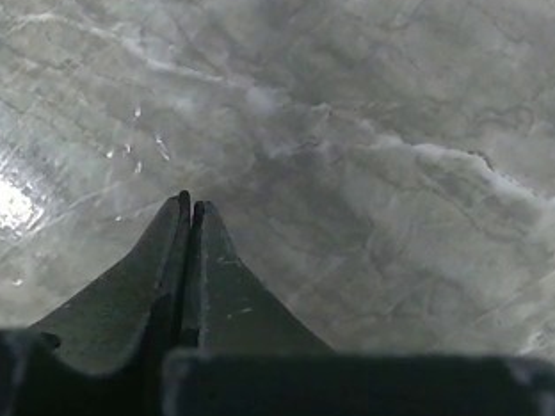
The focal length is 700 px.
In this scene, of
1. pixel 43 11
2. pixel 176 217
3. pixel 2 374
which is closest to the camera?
pixel 2 374

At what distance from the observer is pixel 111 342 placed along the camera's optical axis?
76 millimetres

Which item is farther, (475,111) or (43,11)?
(475,111)

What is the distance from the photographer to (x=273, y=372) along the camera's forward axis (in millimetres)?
34

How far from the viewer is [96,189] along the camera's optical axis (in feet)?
0.595

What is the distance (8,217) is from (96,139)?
1.27 inches

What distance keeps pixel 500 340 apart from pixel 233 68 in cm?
10.9

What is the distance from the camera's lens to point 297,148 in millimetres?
184

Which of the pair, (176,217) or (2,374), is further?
(176,217)

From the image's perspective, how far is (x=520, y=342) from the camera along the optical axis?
0.209m

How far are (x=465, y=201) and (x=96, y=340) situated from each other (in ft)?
0.454

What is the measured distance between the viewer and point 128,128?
0.582ft

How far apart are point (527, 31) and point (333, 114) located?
5.5 cm

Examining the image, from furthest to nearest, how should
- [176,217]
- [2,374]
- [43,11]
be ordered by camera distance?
[43,11]
[176,217]
[2,374]

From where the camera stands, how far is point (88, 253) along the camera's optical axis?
0.186 meters

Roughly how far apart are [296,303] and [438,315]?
41 millimetres

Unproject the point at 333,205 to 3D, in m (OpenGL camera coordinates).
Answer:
(0.015, 0.001, -0.190)

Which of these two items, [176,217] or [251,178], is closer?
[176,217]

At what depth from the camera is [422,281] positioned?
0.656 ft

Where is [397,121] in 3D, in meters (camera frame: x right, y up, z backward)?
(0.031, 0.023, -0.185)

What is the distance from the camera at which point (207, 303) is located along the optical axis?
91mm

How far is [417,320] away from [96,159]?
100mm

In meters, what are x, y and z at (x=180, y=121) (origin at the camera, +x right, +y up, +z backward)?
(-0.025, 0.022, -0.178)
